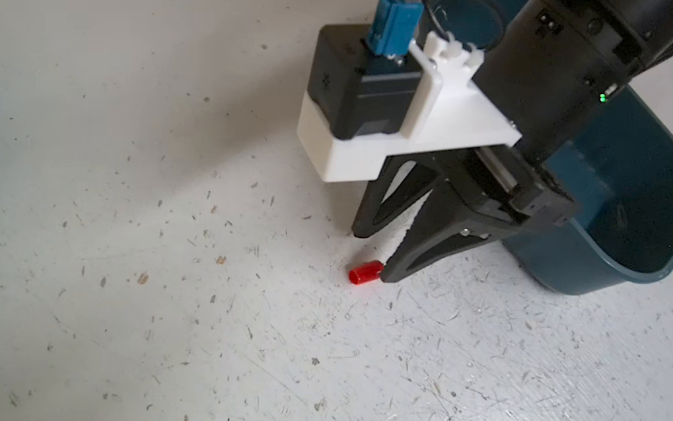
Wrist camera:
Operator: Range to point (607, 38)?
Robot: 201 millimeters
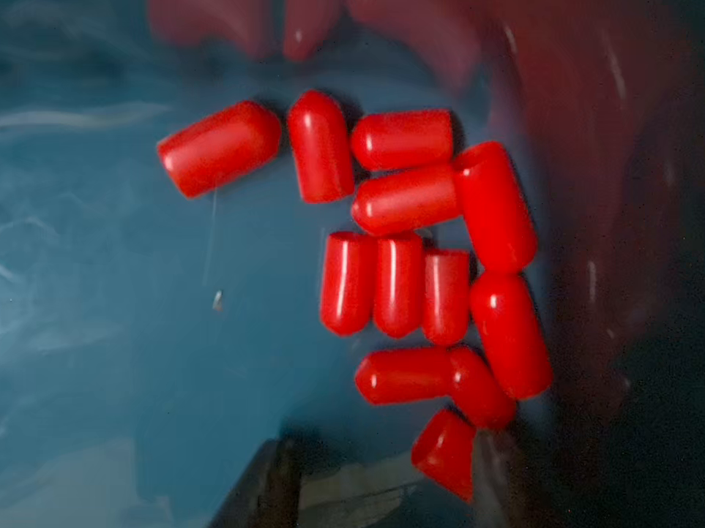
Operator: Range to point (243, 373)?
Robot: 102 millimeters
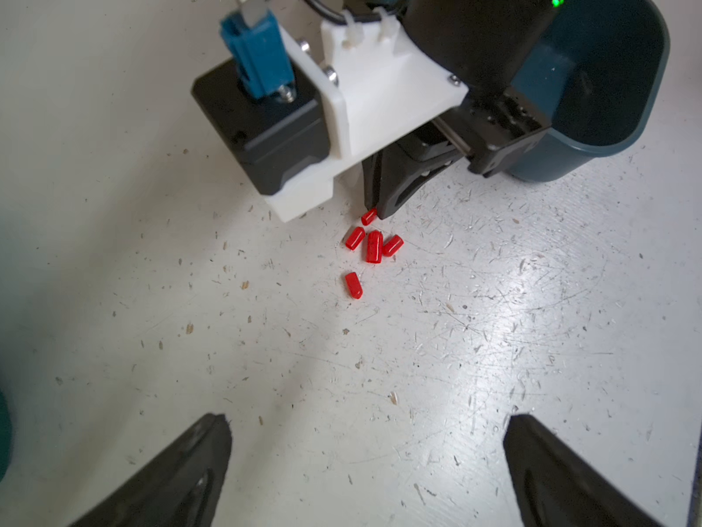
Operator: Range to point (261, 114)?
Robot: 91 millimeters
